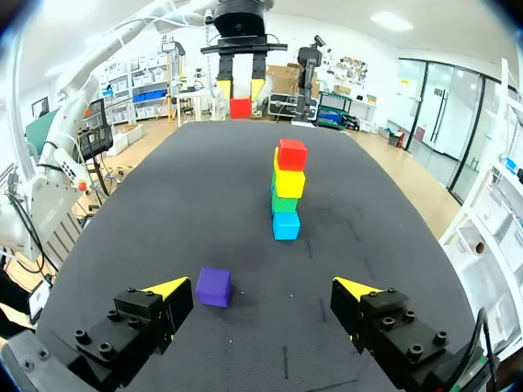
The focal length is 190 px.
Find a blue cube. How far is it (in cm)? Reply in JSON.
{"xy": [286, 223], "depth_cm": 25.2}
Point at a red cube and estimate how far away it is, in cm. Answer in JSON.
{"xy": [292, 155], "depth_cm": 22.1}
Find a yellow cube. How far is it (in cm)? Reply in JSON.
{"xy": [290, 182], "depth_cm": 23.1}
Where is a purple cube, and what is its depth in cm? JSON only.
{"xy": [214, 287], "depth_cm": 17.3}
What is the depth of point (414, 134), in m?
3.461
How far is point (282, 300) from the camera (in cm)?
19.9
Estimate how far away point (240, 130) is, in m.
0.620
